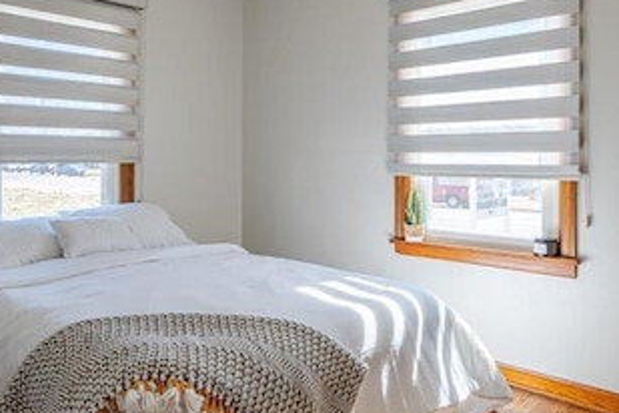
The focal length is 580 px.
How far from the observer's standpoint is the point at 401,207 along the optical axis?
3495 millimetres

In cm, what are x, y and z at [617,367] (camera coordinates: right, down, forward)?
(140, 72, 281)

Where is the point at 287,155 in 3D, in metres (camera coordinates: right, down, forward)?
(-0.16, -0.37, 4.04)

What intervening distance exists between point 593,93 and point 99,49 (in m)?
2.71

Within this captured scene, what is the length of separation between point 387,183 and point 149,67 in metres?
1.72

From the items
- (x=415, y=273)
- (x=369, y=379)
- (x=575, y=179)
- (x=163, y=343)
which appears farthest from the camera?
(x=415, y=273)

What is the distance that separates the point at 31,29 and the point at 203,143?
4.61ft

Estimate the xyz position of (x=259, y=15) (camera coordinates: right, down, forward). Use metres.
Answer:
(-0.38, -1.43, 4.17)

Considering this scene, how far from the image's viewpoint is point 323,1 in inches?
148

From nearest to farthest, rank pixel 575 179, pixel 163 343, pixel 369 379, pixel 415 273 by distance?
pixel 163 343
pixel 369 379
pixel 575 179
pixel 415 273

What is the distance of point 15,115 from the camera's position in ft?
9.93

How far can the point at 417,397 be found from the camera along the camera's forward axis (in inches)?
86.6

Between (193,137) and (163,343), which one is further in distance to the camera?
(193,137)

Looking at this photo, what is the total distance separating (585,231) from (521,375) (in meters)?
0.81

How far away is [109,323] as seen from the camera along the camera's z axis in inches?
72.8

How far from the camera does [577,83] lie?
2785 mm

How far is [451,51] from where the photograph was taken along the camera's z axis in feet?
10.3

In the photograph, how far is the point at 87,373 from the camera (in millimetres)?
1611

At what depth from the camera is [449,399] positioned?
2.34 metres

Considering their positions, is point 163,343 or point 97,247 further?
point 97,247

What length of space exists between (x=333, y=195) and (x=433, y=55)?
111 cm

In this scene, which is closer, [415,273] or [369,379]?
[369,379]

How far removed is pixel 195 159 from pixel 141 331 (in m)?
2.38
